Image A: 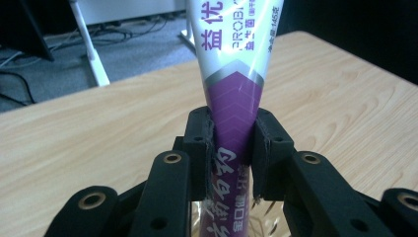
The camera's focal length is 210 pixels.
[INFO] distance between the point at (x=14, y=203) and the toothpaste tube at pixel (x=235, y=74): 257 mm.
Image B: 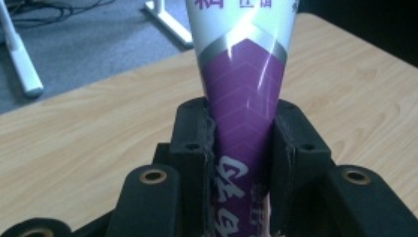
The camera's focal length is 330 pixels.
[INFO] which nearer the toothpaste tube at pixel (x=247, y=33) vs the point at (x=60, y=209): The toothpaste tube at pixel (x=247, y=33).
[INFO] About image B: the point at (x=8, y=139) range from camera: 344 mm.
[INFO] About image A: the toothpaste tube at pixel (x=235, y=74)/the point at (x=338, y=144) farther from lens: The point at (x=338, y=144).
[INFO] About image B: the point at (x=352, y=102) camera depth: 419 mm.
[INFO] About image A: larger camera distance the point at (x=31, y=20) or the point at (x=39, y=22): The point at (x=39, y=22).
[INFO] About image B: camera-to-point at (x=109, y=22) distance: 1742 mm.
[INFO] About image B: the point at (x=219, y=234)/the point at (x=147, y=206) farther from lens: The point at (x=219, y=234).
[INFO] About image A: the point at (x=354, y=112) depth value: 328 mm.
